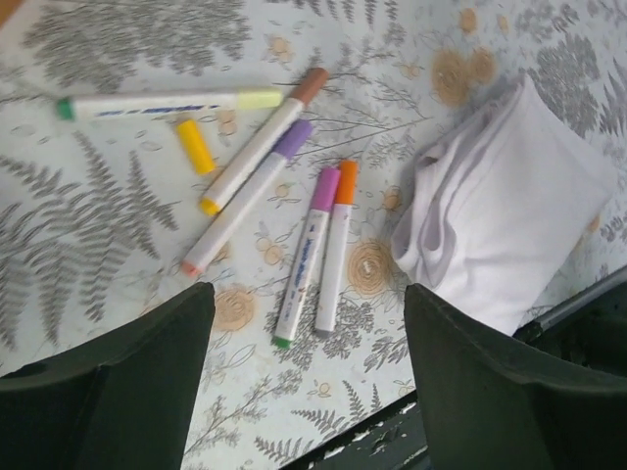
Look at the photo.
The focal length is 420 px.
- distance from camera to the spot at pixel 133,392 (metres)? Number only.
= 0.08
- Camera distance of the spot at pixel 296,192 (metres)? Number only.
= 0.28
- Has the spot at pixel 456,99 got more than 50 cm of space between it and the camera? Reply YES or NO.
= NO
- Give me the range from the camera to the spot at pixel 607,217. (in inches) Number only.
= 19
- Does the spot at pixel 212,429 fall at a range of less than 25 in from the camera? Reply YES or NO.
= YES
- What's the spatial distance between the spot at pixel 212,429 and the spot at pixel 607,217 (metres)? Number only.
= 0.47
